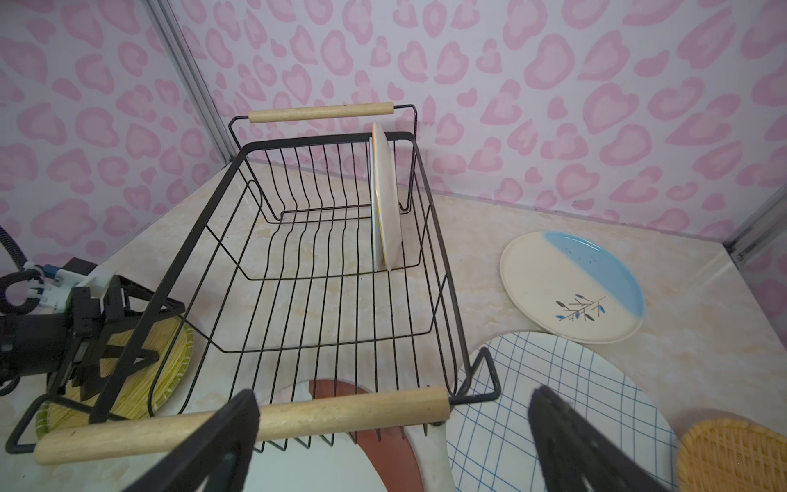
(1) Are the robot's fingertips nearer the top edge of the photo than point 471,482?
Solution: Yep.
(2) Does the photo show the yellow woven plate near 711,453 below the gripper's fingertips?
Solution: Yep.
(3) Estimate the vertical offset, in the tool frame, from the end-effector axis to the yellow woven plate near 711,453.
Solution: Go 22.4 cm down.
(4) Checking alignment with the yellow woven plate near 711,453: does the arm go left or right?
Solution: I'm going with right.
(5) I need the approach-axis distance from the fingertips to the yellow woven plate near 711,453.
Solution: It's 10.2 cm.
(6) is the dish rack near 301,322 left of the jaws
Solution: yep
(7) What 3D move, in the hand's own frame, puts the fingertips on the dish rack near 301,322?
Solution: It's 13.7 cm left, 20.5 cm down and 27.8 cm forward.
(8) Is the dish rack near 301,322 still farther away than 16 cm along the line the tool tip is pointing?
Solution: yep
